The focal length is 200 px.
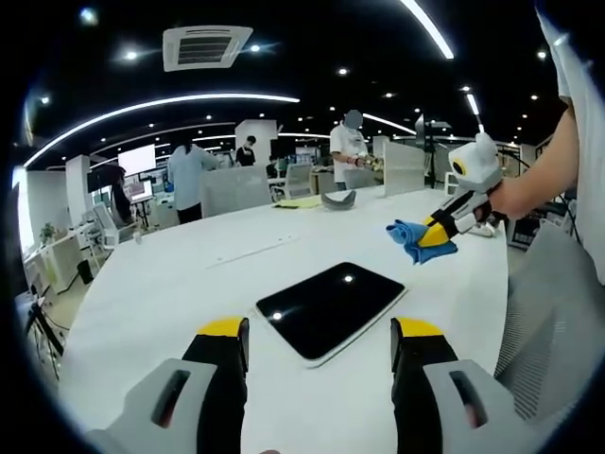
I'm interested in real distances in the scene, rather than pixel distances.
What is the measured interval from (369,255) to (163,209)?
2124mm

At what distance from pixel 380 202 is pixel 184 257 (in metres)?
0.975

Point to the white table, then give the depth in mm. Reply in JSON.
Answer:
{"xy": [170, 284], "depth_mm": 375}

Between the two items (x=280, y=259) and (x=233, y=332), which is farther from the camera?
(x=280, y=259)

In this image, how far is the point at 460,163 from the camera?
0.217 metres

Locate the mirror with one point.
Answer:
[331, 308]

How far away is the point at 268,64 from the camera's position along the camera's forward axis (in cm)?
267.2

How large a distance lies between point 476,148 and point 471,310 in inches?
10.22

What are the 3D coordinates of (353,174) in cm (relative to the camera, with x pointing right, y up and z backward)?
(34.3, 50.9, -174.6)

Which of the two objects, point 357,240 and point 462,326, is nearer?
point 462,326

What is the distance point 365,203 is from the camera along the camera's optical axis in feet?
3.463

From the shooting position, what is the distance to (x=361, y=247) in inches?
21.01

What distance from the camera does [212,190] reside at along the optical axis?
1082 millimetres

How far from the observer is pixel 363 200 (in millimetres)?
1168

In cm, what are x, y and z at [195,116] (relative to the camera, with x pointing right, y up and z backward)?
(-338.9, 321.8, -423.6)

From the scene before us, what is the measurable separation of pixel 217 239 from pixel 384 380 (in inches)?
25.55

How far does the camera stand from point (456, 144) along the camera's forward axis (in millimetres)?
4833

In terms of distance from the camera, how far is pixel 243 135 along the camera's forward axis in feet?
18.001

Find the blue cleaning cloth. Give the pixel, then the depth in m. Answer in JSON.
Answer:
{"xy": [408, 236], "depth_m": 0.262}

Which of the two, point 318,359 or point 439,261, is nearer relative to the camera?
point 318,359
